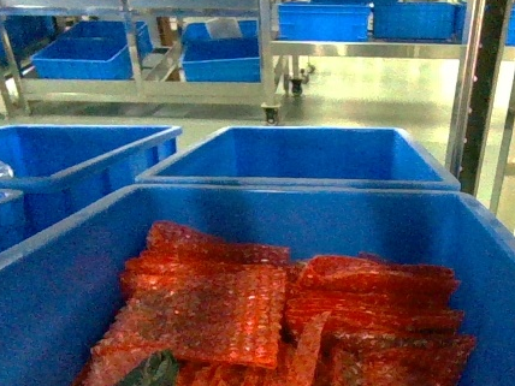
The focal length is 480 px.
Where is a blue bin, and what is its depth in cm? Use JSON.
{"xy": [237, 155], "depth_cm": 92.2}
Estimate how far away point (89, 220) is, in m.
0.387
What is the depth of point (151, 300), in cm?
40.6
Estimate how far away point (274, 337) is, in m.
0.354
